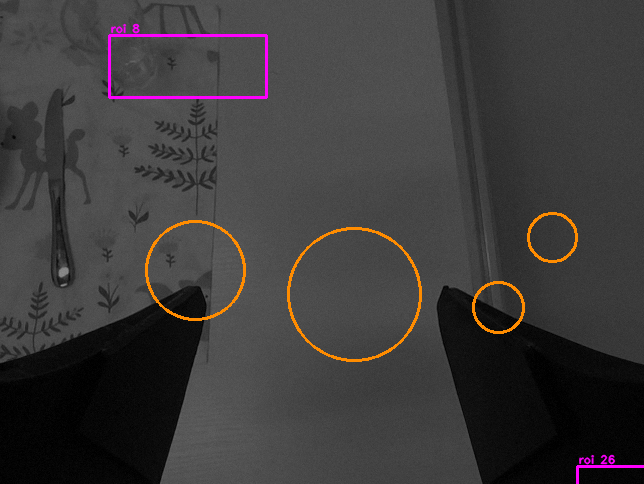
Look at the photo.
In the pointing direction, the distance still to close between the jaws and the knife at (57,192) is 18 centimetres.
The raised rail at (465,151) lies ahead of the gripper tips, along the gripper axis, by 26 centimetres.
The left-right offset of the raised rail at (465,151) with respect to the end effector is 15 centimetres to the right.
